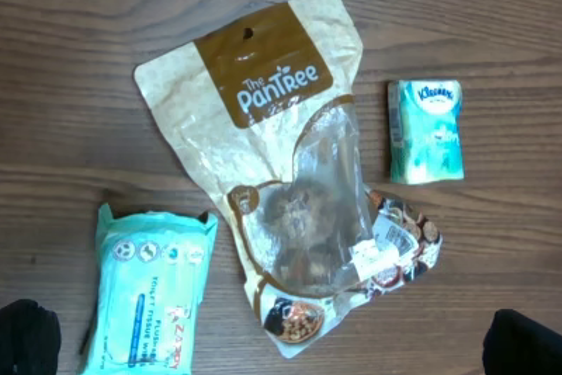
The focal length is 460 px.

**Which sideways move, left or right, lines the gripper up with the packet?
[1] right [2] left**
1

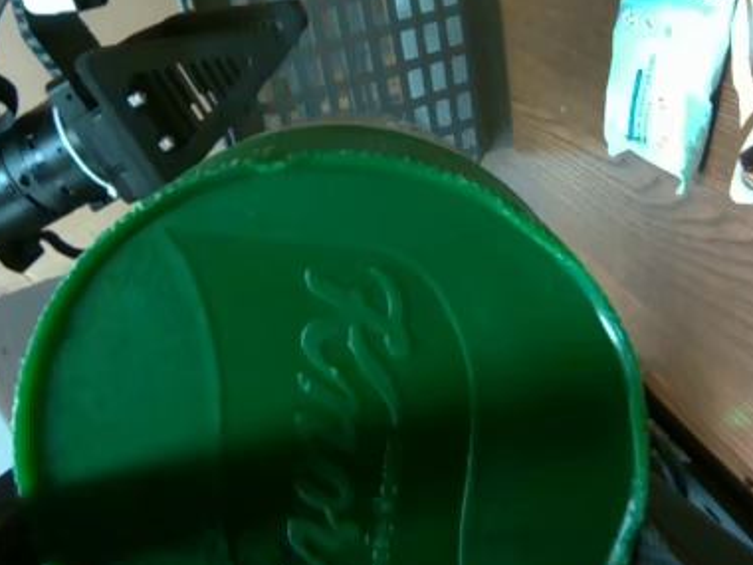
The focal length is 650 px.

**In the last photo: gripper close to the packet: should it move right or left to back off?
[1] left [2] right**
1

